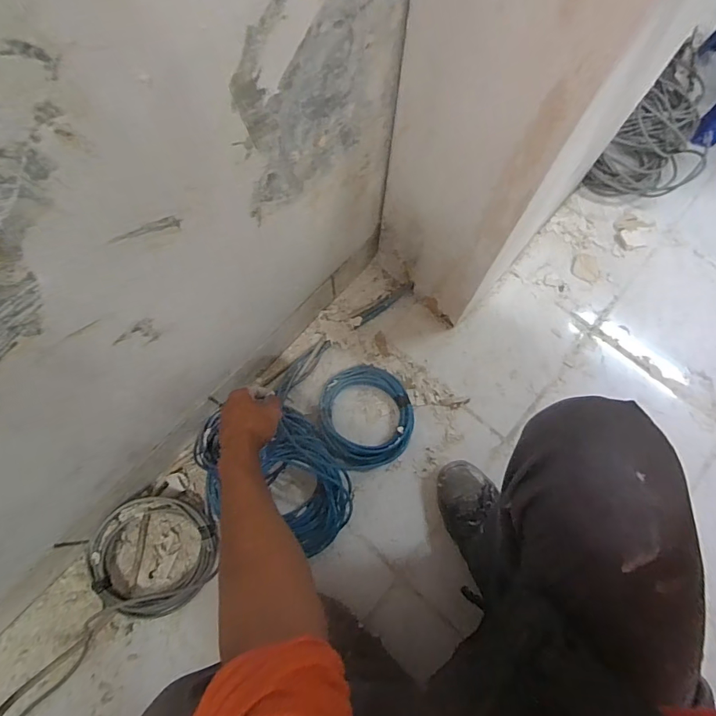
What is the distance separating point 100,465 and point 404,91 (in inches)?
23.97

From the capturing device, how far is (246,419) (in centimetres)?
54.9

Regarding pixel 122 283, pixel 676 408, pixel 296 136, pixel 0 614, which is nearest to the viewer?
pixel 122 283

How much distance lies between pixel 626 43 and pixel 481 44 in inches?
5.08

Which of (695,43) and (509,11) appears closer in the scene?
(509,11)

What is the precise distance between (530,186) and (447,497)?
0.486 metres

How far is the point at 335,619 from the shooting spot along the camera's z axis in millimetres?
634

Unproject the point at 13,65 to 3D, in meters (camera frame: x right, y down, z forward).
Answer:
(-0.183, -0.155, 0.225)

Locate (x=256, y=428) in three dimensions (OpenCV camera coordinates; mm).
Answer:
(-130, 91, 545)

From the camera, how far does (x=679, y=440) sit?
0.791m

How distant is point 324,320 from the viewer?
0.827 m

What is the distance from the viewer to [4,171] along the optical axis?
252mm

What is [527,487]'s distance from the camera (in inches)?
14.75

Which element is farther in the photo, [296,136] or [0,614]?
[0,614]

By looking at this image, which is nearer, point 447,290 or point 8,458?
point 8,458

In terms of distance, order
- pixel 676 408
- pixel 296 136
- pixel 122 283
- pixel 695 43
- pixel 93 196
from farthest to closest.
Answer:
pixel 695 43 → pixel 676 408 → pixel 296 136 → pixel 122 283 → pixel 93 196

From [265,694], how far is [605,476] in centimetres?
28.1

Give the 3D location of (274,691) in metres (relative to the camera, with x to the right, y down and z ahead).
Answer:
(-0.054, 0.216, 0.274)

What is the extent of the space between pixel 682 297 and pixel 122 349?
3.382ft

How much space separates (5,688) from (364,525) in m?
0.563

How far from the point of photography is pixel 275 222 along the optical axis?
51.1 cm

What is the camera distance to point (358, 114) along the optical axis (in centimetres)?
49.9

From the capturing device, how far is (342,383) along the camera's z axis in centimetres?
78.9
